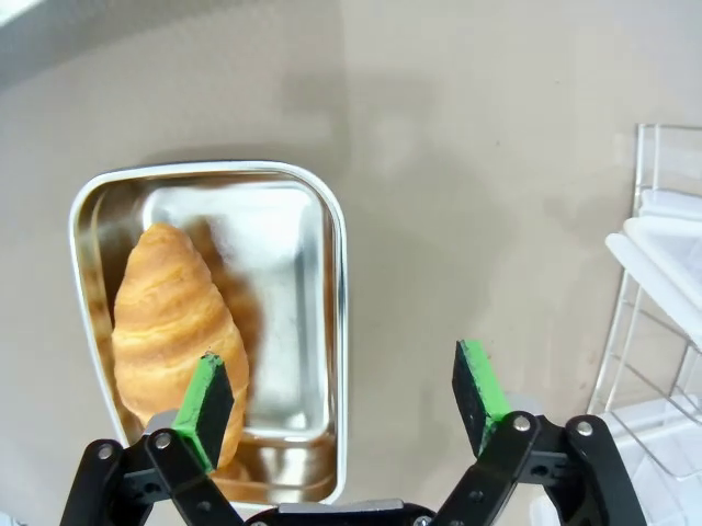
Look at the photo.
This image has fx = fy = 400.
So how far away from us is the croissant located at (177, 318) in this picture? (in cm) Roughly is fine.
Somewhere near 17 centimeters.

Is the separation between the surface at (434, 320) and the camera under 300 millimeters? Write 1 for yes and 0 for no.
1

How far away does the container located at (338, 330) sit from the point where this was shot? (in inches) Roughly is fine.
It's 8 inches away.

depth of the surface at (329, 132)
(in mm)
That's 192 millimeters.

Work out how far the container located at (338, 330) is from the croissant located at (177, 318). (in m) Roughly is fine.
Roughly 0.09 meters in a straight line.

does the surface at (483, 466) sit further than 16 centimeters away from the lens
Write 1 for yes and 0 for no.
0

